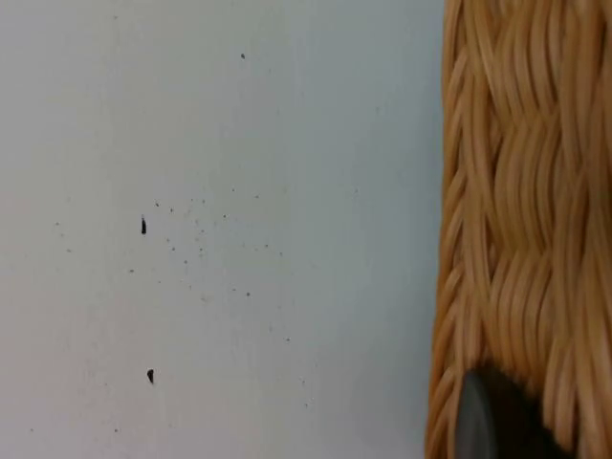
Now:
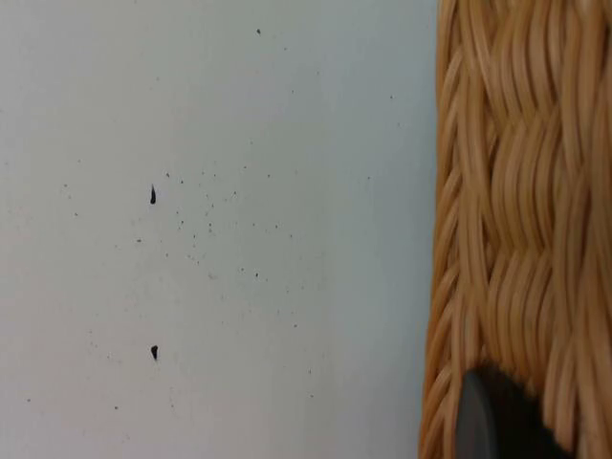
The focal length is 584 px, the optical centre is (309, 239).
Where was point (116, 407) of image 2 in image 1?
[115, 430]
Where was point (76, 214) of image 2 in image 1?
[67, 248]
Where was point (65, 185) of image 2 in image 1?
[56, 221]
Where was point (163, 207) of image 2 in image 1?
[154, 235]
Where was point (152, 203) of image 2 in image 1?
[143, 233]
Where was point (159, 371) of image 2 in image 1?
[155, 393]
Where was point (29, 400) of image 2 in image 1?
[30, 430]
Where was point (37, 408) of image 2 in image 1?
[39, 437]
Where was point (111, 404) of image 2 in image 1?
[110, 429]
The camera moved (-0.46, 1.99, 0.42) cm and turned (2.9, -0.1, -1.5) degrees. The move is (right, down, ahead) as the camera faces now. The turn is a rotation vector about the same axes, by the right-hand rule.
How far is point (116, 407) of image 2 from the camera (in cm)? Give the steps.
In image 1: (115, 430)
Lens distortion: small
Corrected for the turn = (115, 430) rotated by (-2.9, 0.1, 1.5) degrees = (107, 458)
Shift in y = 458 − 407 = 51 px
Pixels from centre = 458 − 239 = 219 px
Depth = (focal length × move down − pixels from centre × move ahead) ÷ shift = (584 × 1.99 − 219 × 0.42) ÷ 51 = (1162.16 − 91.98) ÷ 51 = 1070.18 ÷ 51 = 21.0 cm
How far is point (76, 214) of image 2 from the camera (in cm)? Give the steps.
In image 1: (67, 248)
Lens distortion: small
Corrected for the turn = (67, 248) rotated by (-2.9, 0.1, 1.5) degrees = (67, 271)
Shift in y = 271 − 214 = 57 px
Pixels from centre = 271 − 239 = 32 px
Depth = (focal length × move down − pixels from centre × move ahead) ÷ shift = (584 × 1.99 − 32 × 0.42) ÷ 57 = (1162.16 − 13.44) ÷ 57 = 1148.72 ÷ 57 = 20.2 cm
